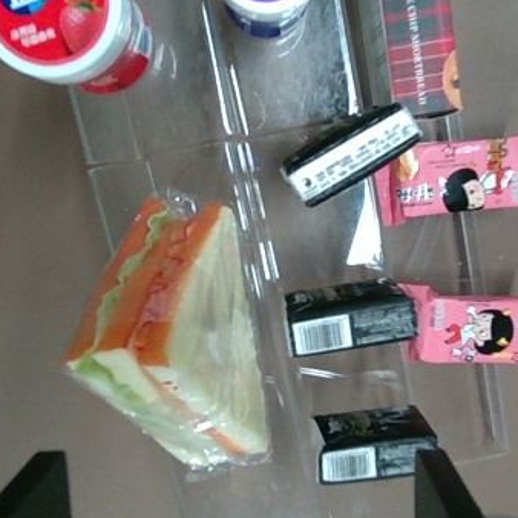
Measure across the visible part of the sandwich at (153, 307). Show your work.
Real size ≈ 12.9 cm
Endpoints: (138, 214), (178, 459)
Size in pixels = √((178 - 138)² + (459 - 214)²) = 248 px
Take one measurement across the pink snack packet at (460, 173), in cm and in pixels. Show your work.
Real size ≈ 4.6 cm
Endpoints: (456, 143), (465, 209)
Size in pixels = √((465 - 456)² + (209 - 143)²) = 67 px
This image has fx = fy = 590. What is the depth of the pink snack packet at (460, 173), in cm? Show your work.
Distance = focal length · real size / size in pixels = 590 · 4.6 / 67 = 40.5 cm
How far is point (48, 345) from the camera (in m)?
0.467
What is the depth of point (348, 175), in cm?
32.1
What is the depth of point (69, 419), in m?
0.479
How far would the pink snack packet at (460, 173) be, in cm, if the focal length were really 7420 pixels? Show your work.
Distance = focal length · real size / size in pixels = 7420 · 4.6 / 67 = 509.4 cm
